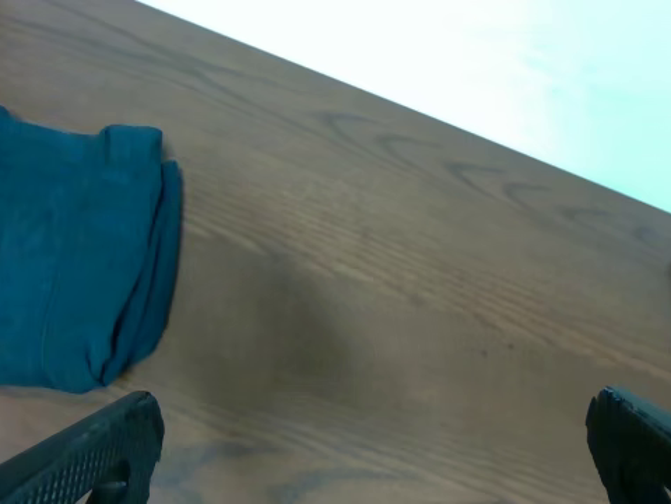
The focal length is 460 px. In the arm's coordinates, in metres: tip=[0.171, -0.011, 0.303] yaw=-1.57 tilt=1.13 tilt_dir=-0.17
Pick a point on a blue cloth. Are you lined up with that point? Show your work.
Blue cloth: at (55, 202)
Where the gripper would land if lowered straight down: below the image
Gap right in the image ≈ -0.198 m
Gap up in the image ≈ 0.238 m
Image right, in the arm's axes = (cos(yaw), sin(yaw)) = (cos(-1.57), sin(-1.57)) = (0.001, -1.000)
Image up, in the arm's axes = (-sin(yaw), cos(yaw)) = (1.000, 0.001)
Move = gap right * image right + gap up * image up = -0.198 * (0.001, -1.000) + 0.238 * (1.000, 0.001) = (0.238, 0.198) m
New position = tip + move = (0.171, -0.011) + (0.238, 0.198) = (0.409, 0.187) m
Distance to move = sqrt(0.238^2 + 0.198^2) = 0.310 m
Lined up (within 0.02 m)? 0.310 >= 0.02, so no
